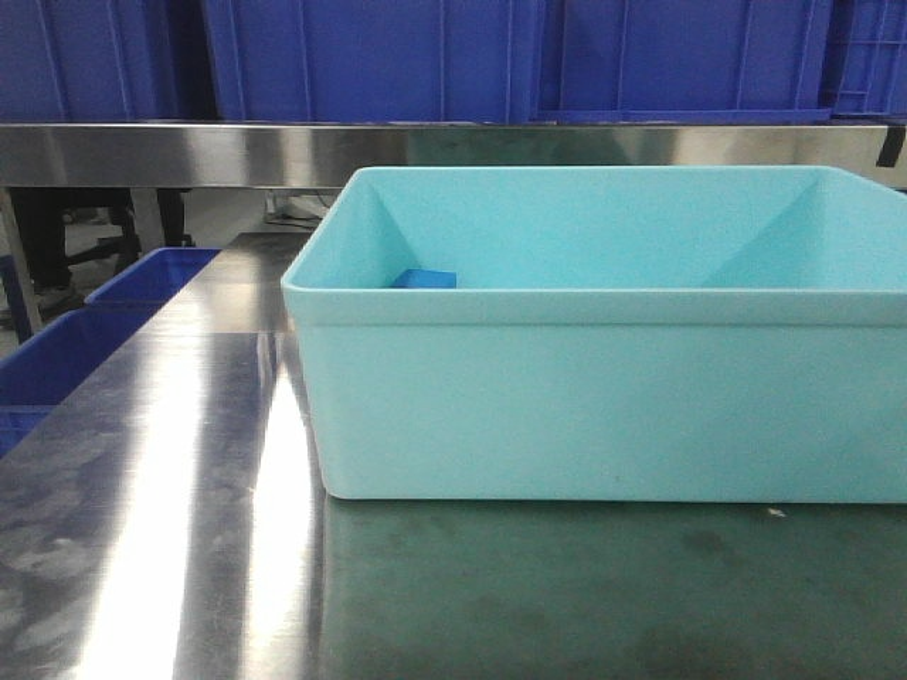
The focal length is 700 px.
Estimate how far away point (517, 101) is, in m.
0.72
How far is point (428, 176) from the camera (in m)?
0.48
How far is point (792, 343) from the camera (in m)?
0.27
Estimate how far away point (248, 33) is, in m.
0.70
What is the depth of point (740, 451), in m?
0.29
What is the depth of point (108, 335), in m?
1.16
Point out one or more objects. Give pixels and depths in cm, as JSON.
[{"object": "stainless steel shelf beam", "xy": [190, 156], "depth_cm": 66.3}, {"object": "blue ribbed crate", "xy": [869, 75], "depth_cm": 81.2}, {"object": "blue crate", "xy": [629, 63], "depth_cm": 79.9}, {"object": "blue crate", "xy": [63, 61], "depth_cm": 68.5}, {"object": "blue crate", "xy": [267, 60], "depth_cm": 70.3}]
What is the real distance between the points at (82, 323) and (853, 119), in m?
1.15
